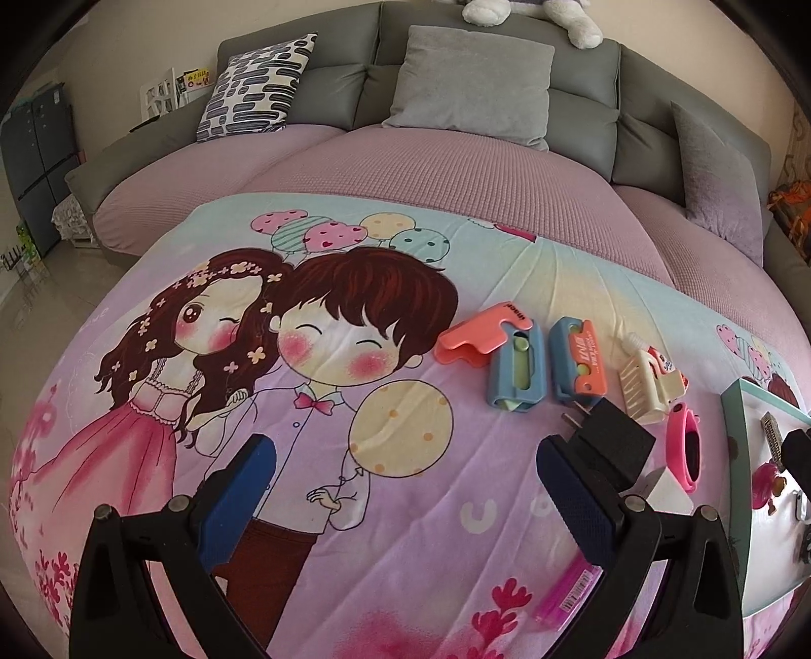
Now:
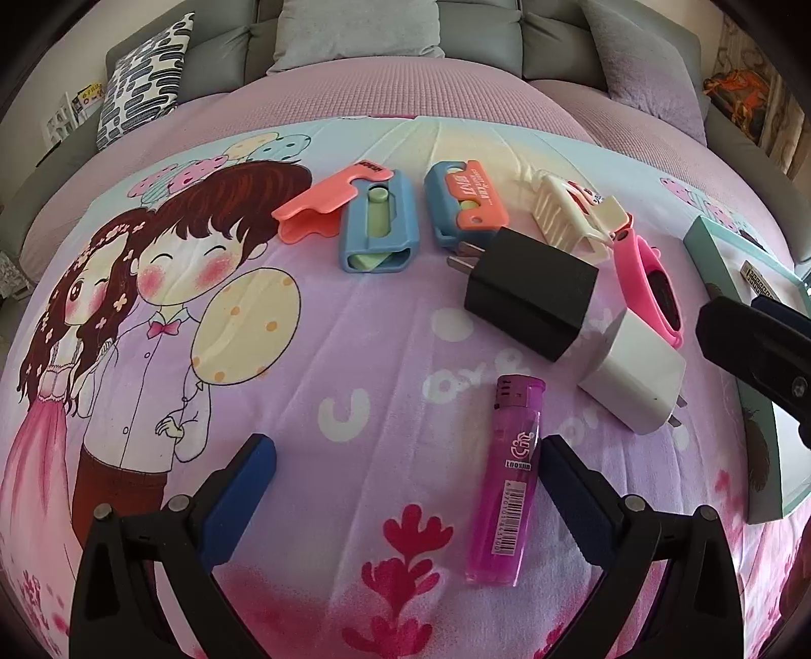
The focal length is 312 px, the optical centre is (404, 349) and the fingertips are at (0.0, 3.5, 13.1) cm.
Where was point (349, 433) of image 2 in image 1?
[481, 529]
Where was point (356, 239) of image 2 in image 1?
[506, 386]
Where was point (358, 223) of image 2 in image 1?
[507, 370]
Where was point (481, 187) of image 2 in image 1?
[593, 353]
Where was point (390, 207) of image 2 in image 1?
[530, 360]
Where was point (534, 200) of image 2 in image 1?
[623, 362]
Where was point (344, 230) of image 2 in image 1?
[495, 373]
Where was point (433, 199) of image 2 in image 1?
[556, 353]
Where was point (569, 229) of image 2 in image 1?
[644, 401]
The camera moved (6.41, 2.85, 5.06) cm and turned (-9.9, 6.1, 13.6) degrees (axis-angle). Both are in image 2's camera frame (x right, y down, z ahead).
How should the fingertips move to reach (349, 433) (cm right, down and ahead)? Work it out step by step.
In image 1: (481, 529)
Lens distortion: too large to triangulate
Depth by eye: about 11.2 cm
Right of the camera = (x - centre x) * depth / focal length = (349 - 404) * 11.2 / 312 = -2.0 cm
Down from the camera = (y - centre y) * depth / focal length = (433 - 349) * 11.2 / 312 = 3.0 cm
From the fingertips = (right, down, depth) - fingertips = (-2.0, 3.0, 11.2) - (0.0, 3.5, 13.1) = (-2.0, -0.5, -1.9) cm
Between the fingers? maybe
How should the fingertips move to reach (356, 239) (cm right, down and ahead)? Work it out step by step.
In image 1: (506, 386)
Lens distortion: small
Without the rotation = (506, 386) rotated by (9.9, -6.1, -13.6) degrees = (470, 312)
Shift in x = 470 - 356 = 114 px
Pixels from centre = 470 - 404 = 66 px
Depth = (focal length * move right - pixels from centre * move ahead) / shift = (312 * 6.41 - 66 * 5.06) / 114 = (1999.92 - 333.96) / 114 = 1665.96 / 114 = 14.6 cm
Right of the camera: about -2.4 cm
Down from the camera: about -5.4 cm
From the fingertips = (right, down, depth) - fingertips = (-2.4, -5.4, 14.6) - (0.0, 3.5, 13.1) = (-2.4, -8.9, 1.5) cm
Between the fingers? no
